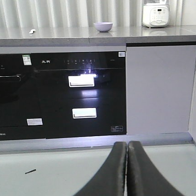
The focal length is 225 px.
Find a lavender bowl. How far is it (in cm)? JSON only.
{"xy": [103, 26], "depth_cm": 153.1}
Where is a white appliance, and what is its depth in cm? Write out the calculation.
Pixel: (155, 15)
Edge pixels: (142, 13), (169, 13)
Apparent size = 169 − 142 = 27 px
True size ≈ 21.6 cm
Depth = focal length × true size ÷ apparent size = 225 × 21.6 ÷ 27 = 180.0 cm
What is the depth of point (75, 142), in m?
1.690
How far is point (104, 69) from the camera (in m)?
1.463
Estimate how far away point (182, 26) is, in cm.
184.4
